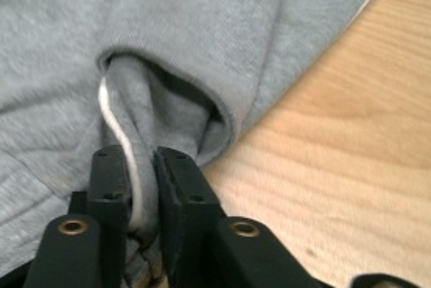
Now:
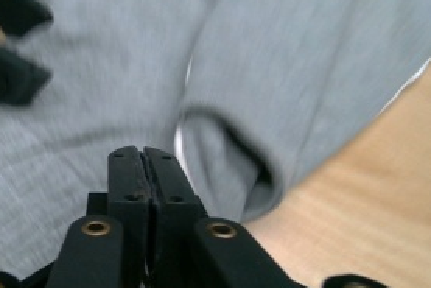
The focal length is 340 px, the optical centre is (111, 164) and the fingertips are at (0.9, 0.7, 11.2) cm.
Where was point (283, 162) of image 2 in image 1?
[236, 97]
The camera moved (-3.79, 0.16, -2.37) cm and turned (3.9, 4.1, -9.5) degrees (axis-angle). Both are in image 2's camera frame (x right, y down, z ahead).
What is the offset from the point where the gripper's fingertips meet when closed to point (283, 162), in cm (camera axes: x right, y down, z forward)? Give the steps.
In image 1: (236, 97)
Lens distortion: small
Corrected for the turn = (236, 97) rotated by (-3.9, -4.1, 9.5) degrees = (215, 141)
Shift in x = 215 - 283 = -68 px
Pixels from centre = 215 - 111 = 104 px
Depth = (focal length * move right - pixels from centre * move ahead) / shift = (340 * (-3.79) - 104 * (-2.37)) / (-68) = (-1288.6 - (-246.48)) / (-68) = -1042.12 / (-68) = 15.3 cm
Right of the camera = (x - centre x) * depth / focal length = (283 - 111) * 15.3 / 340 = 7.7 cm
Down from the camera = (y - centre y) * depth / focal length = (162 - 164) * 15.3 / 340 = -0.1 cm
Offset = (right, down, depth) - fingertips = (7.7, -0.1, 15.3) - (0.9, 0.7, 11.2) = (6.8, -0.8, 4.1) cm
Between the fingers? no
